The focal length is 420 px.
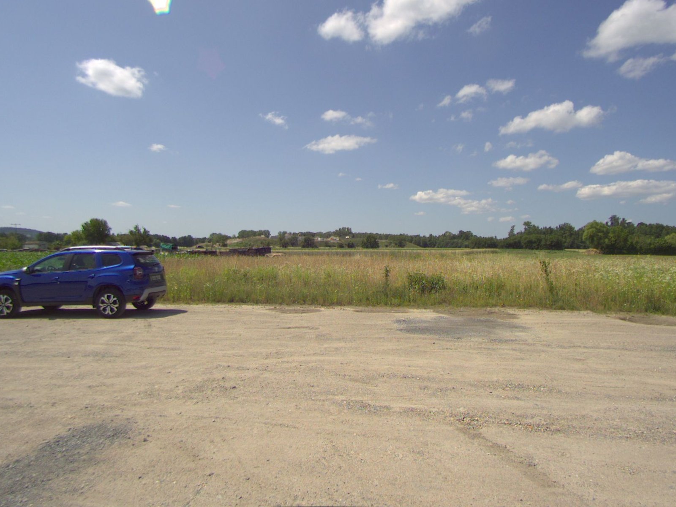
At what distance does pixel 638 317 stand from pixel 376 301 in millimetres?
6545

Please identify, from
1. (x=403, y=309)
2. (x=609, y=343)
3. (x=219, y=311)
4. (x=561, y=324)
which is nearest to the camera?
(x=609, y=343)

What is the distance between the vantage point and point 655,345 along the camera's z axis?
725cm

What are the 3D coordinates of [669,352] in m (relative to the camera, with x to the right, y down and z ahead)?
(5.27, 1.51, 6.80)

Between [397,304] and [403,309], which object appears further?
[397,304]

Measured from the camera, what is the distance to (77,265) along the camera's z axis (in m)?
9.78

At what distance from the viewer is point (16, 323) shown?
27.7 feet

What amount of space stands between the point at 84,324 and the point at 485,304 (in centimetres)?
1002

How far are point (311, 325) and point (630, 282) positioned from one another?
10084 mm

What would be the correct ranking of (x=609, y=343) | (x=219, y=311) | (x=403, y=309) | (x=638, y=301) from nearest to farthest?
(x=609, y=343)
(x=219, y=311)
(x=403, y=309)
(x=638, y=301)

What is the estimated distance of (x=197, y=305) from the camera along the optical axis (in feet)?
36.7

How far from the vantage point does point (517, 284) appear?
507 inches

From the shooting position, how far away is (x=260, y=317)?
9347 millimetres

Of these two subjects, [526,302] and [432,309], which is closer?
[432,309]

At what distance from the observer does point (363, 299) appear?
12.6 metres

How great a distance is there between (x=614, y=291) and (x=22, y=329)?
1475 cm

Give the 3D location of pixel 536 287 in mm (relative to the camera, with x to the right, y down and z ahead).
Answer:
(5968, 979, 12742)

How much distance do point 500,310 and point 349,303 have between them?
4075 millimetres

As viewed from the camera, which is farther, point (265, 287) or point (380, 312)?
point (265, 287)

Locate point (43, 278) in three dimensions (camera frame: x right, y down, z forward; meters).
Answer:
(-7.12, 0.57, 9.82)

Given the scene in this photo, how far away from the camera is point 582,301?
1217 centimetres

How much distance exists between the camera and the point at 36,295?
9.84 m

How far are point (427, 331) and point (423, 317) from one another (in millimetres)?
1434
